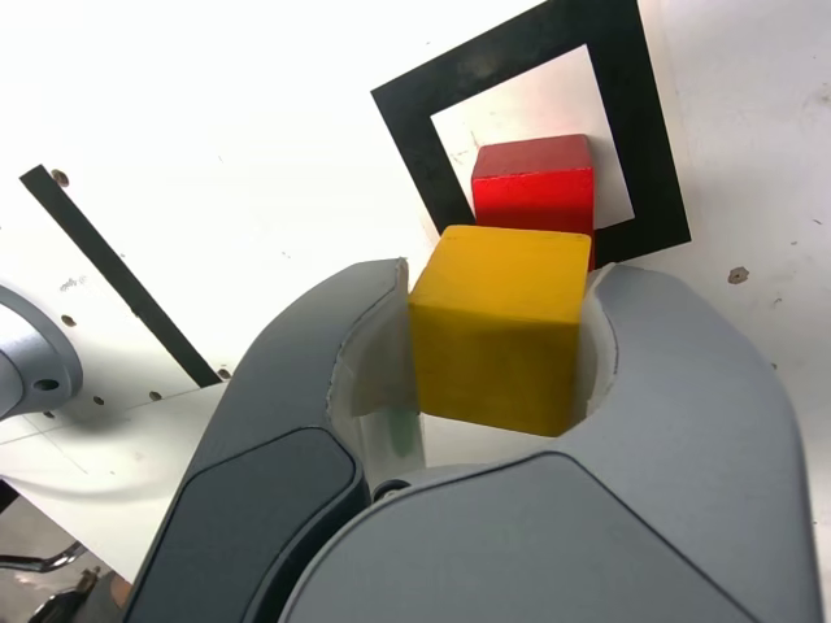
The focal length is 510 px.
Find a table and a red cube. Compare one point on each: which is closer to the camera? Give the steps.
Table: at (234, 90), depth: about 21.0 cm
Red cube: at (531, 182), depth: about 16.6 cm
Depths: 16.6 < 21.0
Answer: red cube
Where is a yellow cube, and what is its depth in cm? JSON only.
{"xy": [496, 323], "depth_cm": 11.3}
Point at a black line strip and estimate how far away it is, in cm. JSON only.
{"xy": [111, 273], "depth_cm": 28.2}
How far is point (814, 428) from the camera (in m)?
0.246
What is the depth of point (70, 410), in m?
0.367
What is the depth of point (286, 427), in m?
0.076
